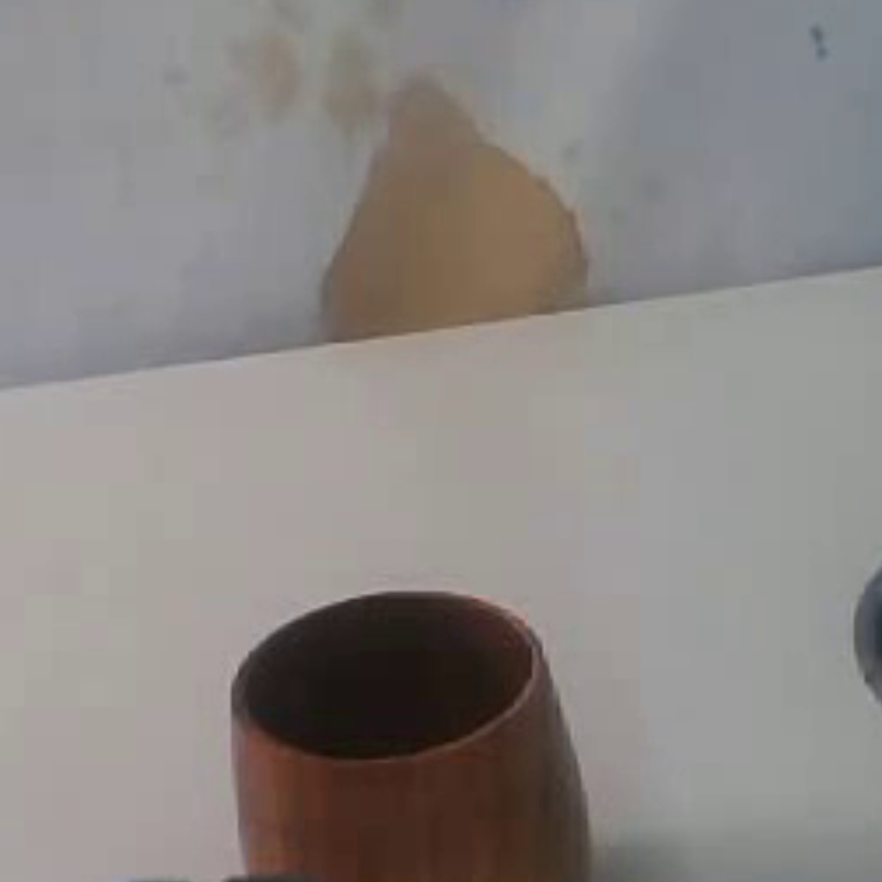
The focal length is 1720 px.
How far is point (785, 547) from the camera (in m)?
0.503
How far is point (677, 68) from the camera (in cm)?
66.1
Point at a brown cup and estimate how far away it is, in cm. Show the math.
Location: (407, 771)
Opposite edges: (247, 853), (576, 771)
Size in the image = sqrt((576 - 247)^2 + (853 - 771)^2) = 339 px
Real size: about 6.8 cm
Depth = focal length * real size / size in the image = 1720 * 6.8 / 339 = 34.5 cm
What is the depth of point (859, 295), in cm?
65.8
